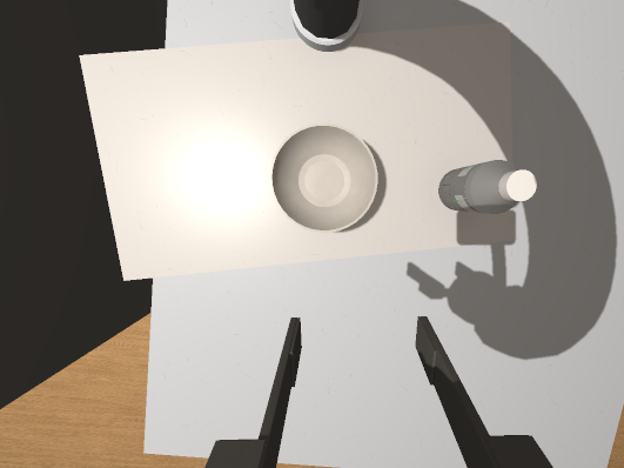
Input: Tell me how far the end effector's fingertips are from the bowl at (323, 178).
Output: About 0.288m
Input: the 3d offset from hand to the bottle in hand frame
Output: Right: 0.146m / up: 0.044m / forward: 0.181m
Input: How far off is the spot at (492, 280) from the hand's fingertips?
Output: About 0.366m
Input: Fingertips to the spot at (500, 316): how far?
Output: About 0.388m
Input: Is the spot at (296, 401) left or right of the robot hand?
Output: Left
